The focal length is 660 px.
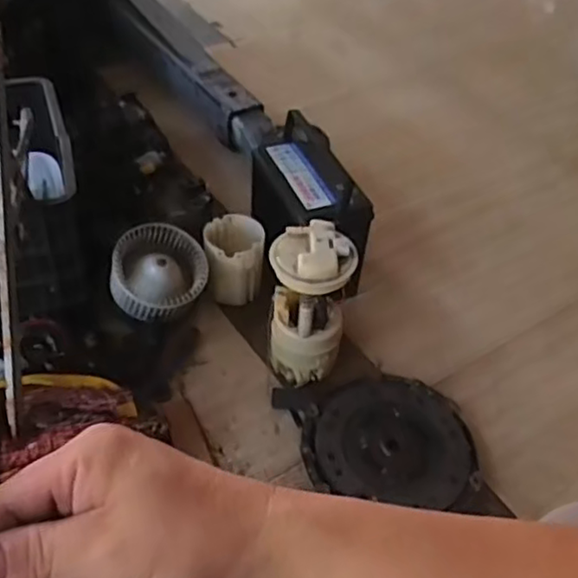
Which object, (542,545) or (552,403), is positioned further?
(552,403)

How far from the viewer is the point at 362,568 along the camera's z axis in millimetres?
273

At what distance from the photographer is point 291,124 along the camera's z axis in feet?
3.903

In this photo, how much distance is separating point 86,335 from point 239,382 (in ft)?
0.814

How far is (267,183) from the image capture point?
3.839 ft

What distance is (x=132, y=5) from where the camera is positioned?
65.92 inches

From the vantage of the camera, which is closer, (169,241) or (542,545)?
(542,545)

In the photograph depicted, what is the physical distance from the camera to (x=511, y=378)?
1.102m

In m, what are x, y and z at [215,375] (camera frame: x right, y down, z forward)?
(-0.115, 0.137, 1.051)

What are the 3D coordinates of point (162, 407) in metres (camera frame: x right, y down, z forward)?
(-0.187, 0.175, 0.983)

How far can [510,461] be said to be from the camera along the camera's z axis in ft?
3.237

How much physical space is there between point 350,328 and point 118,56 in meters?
1.045

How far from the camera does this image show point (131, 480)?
0.875 feet

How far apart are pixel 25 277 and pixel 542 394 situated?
32.62 inches

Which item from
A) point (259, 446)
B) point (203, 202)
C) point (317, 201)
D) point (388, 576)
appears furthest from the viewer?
point (203, 202)

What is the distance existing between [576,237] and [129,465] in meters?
1.283

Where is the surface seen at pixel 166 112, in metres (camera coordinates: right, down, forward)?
(-0.305, -0.441, 1.673)

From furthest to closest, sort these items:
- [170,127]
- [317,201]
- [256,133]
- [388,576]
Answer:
[170,127], [256,133], [317,201], [388,576]

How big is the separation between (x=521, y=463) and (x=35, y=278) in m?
0.764

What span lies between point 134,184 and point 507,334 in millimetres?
714

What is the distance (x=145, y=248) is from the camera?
3.469 ft

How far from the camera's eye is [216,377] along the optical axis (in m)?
1.049

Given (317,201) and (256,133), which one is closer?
(317,201)
